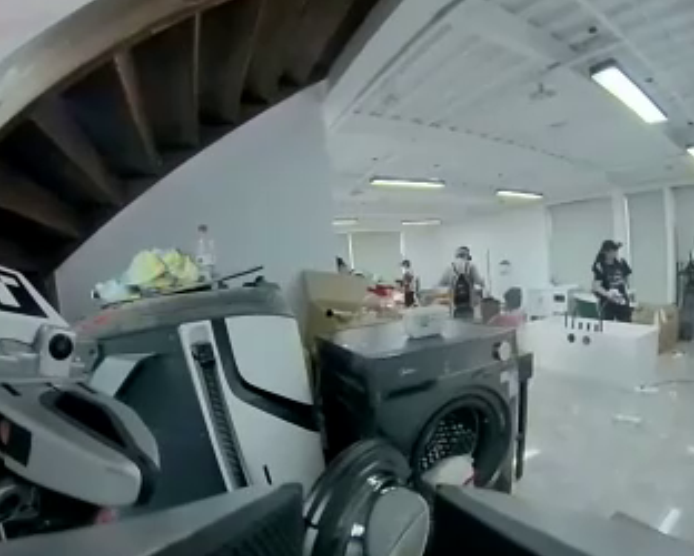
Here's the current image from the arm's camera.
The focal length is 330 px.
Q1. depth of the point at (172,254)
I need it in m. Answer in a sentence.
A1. Seen from the camera, the point at (172,254) lies at a depth of 0.910 m.

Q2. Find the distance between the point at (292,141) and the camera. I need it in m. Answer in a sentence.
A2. The distance between the lens and the point at (292,141) is 2.204 m.

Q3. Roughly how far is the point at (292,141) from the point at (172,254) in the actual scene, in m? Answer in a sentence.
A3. In the real scene, the point at (292,141) and the point at (172,254) are separated by 1.549 m, point to point.

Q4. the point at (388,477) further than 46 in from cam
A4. No

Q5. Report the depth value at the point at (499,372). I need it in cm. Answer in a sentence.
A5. The range from the camera to the point at (499,372) is 103.3 cm.

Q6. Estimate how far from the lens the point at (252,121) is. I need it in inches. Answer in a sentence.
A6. The depth of the point at (252,121) is 82.0 in.

